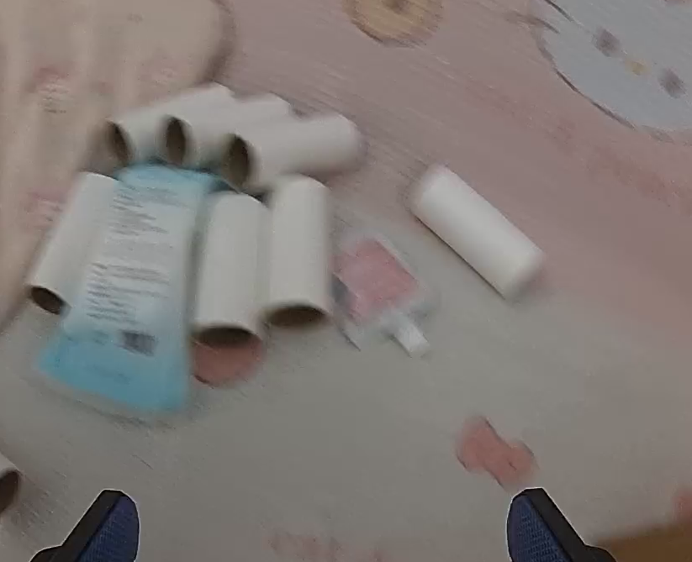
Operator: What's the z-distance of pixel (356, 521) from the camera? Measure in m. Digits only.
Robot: 0.278
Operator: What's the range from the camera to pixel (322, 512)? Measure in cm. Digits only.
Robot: 27.8
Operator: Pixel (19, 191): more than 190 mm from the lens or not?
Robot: Yes
